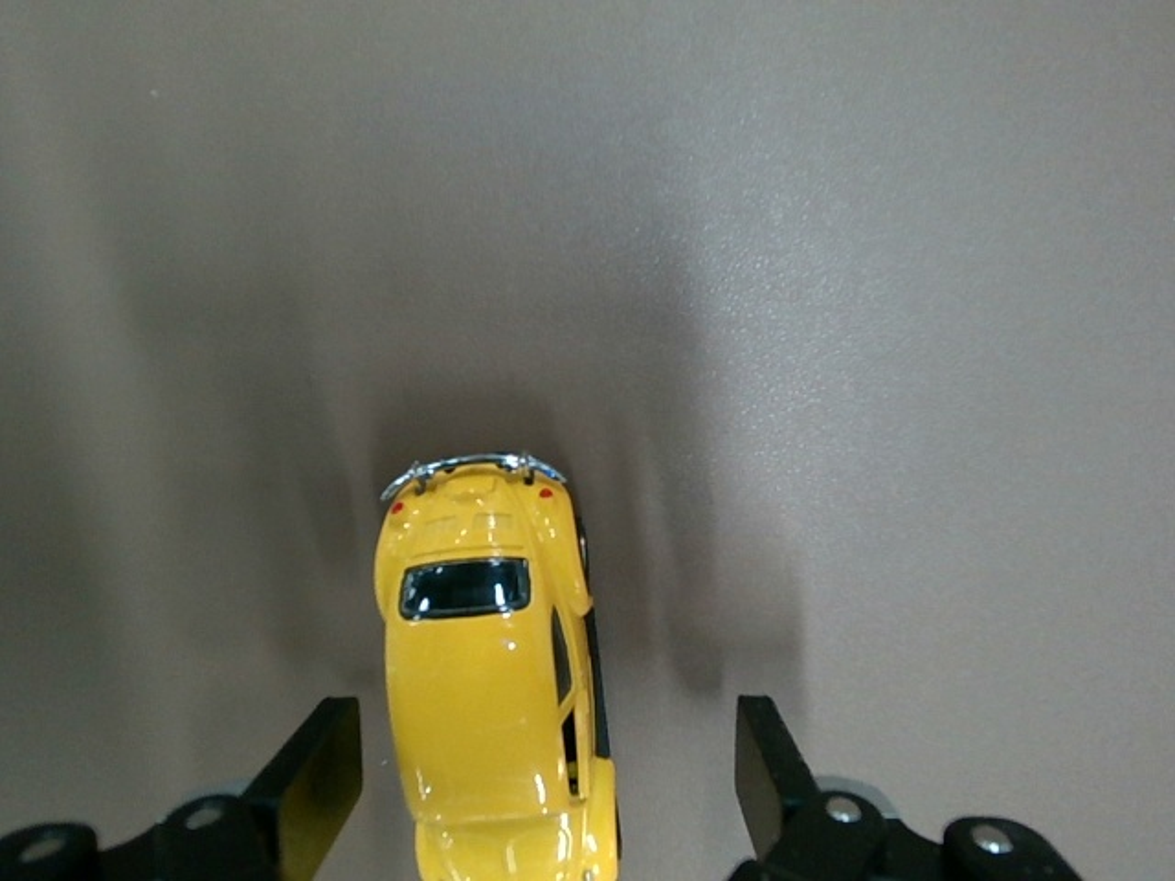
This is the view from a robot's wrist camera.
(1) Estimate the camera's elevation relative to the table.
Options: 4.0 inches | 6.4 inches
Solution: 6.4 inches
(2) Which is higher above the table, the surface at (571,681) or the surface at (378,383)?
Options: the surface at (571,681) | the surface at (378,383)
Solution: the surface at (571,681)
